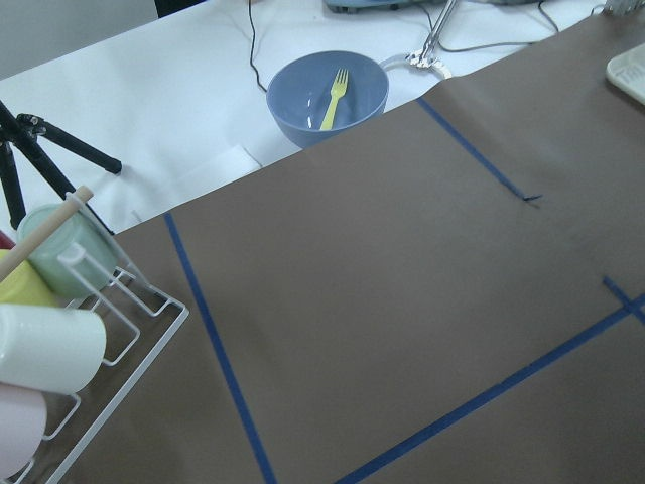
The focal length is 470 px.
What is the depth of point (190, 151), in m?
0.834
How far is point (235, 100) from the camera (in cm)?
89.8
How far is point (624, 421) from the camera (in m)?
0.426
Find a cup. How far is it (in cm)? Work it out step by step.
Location: (52, 347)
Endpoints: (47, 390), (54, 308)
Size in pixels = √((54 - 47)² + (390 - 308)²) = 82 px
Physical size ≈ 6.9 cm
Depth = focal length · physical size / size in pixels = 470 · 6.9 / 82 = 39.5 cm
